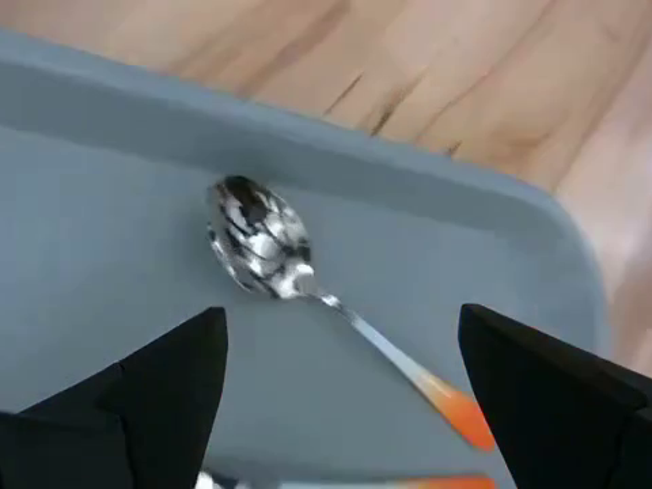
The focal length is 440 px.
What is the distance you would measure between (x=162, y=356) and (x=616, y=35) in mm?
334

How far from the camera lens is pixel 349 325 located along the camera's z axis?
0.178m

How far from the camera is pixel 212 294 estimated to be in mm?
154

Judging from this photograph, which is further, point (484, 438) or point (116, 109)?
point (484, 438)

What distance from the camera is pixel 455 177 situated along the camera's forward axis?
0.609 feet

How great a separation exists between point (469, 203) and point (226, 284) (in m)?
0.114

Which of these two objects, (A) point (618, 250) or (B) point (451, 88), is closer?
(B) point (451, 88)

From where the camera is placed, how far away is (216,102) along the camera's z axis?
14.0cm

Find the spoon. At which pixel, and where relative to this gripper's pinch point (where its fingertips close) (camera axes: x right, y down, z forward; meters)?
(261, 251), offset (-0.025, -0.018, 0.028)

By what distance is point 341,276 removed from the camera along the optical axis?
0.179 meters

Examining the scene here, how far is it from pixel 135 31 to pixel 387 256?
12.9cm

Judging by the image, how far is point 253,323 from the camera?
0.160 m

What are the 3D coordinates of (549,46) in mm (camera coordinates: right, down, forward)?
(126, -112, 255)

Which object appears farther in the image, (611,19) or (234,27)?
(611,19)

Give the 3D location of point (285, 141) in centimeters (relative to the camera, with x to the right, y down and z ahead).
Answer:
(-1.4, -3.6, 15.5)

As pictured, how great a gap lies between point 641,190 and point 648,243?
0.109 feet

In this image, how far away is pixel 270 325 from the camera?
0.536 feet

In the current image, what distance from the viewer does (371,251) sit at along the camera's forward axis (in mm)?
186
